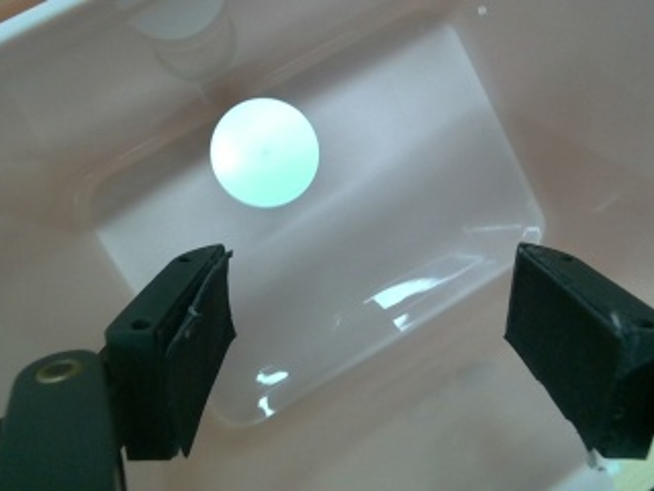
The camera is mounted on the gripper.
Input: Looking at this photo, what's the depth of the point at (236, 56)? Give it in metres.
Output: approx. 0.208 m
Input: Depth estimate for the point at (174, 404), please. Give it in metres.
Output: approx. 0.072 m
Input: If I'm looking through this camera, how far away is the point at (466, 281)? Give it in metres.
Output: approx. 0.240 m
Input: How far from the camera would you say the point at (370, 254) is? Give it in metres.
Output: approx. 0.230 m
